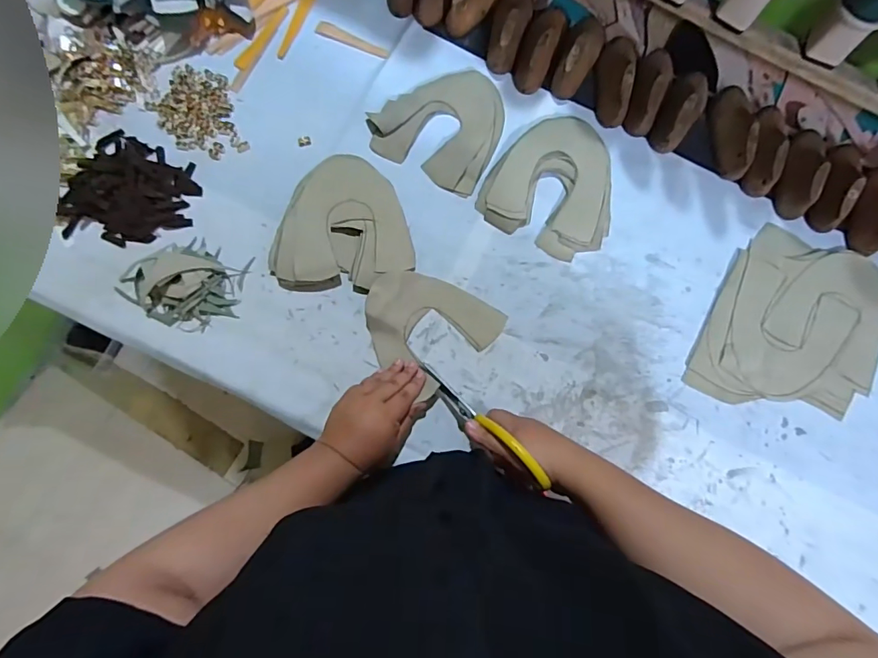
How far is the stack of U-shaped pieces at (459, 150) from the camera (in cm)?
66.2
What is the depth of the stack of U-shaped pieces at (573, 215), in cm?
65.1
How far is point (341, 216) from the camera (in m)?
0.601
